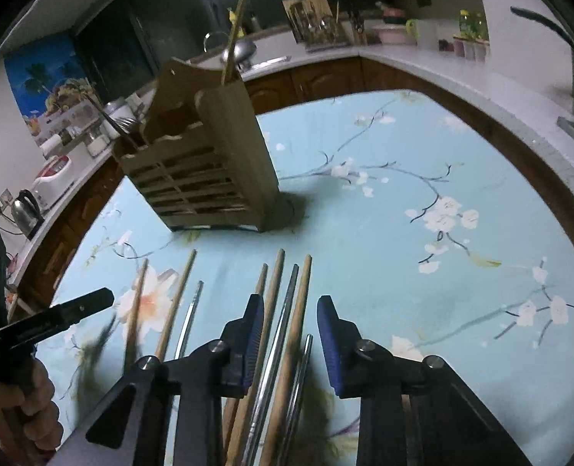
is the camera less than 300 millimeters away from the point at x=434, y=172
yes
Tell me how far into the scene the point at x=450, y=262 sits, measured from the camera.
144 millimeters
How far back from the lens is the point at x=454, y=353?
103 millimeters
